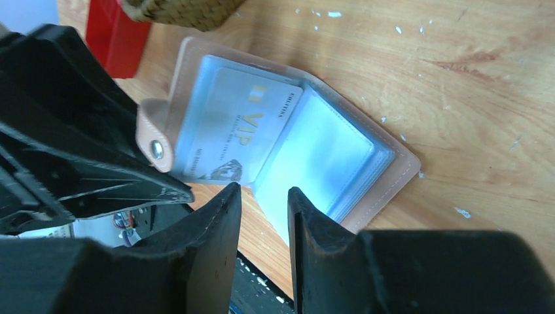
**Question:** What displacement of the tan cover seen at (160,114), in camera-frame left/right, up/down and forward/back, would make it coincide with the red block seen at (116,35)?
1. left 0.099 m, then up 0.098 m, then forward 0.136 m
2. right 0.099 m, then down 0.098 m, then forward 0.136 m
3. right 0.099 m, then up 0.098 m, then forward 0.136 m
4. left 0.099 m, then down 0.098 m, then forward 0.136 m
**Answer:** 1

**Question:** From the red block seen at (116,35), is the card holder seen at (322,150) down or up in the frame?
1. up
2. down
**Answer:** 2

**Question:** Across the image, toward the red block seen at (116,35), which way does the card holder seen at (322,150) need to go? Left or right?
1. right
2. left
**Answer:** 2

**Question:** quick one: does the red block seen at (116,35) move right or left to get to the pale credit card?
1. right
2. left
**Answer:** 1

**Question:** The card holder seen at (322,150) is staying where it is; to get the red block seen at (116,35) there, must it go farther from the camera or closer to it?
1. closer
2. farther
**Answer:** 1

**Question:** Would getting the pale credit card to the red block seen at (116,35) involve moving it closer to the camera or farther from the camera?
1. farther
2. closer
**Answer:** 1

